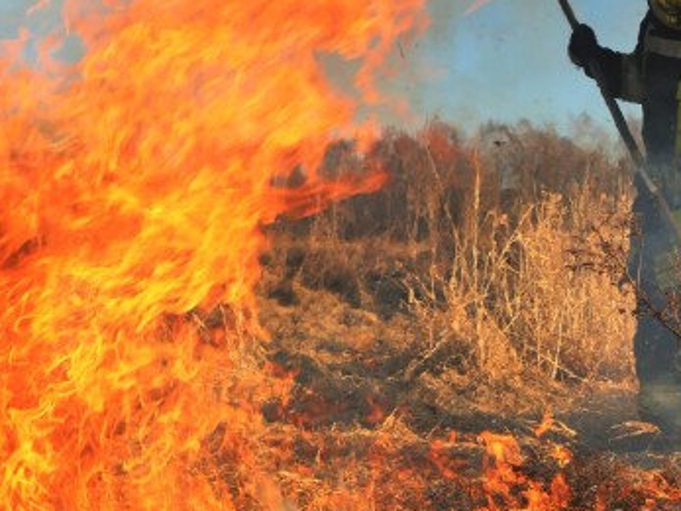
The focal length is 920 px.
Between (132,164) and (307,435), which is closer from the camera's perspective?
(132,164)

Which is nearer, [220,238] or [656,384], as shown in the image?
[220,238]

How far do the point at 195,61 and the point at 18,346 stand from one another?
133 centimetres

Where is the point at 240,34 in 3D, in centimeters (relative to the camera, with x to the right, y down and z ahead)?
(-42, -94, 395)

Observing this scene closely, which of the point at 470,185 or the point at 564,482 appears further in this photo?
the point at 470,185

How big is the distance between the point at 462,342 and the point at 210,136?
425 cm

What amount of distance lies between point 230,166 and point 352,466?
212cm

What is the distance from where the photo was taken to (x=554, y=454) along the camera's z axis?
5504 millimetres

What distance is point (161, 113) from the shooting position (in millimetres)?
3814

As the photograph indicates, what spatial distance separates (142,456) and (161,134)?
1.41 meters

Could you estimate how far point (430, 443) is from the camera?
5.79 metres

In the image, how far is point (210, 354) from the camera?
24.0 feet

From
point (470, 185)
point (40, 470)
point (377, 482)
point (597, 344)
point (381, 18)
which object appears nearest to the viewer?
point (40, 470)

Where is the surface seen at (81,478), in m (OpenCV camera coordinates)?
(-0.95, 0.82, 3.51)

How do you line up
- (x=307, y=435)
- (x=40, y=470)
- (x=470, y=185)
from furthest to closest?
(x=470, y=185), (x=307, y=435), (x=40, y=470)

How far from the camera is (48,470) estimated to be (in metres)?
3.49

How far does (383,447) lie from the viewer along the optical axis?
5.66 m

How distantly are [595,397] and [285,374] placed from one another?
8.35ft

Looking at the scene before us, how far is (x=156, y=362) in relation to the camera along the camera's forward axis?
14.5ft

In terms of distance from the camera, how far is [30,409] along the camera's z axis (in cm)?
349

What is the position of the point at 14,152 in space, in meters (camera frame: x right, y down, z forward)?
(-1.26, -0.40, 3.73)

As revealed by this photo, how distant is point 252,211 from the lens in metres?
3.84

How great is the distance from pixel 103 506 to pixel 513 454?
2.72m
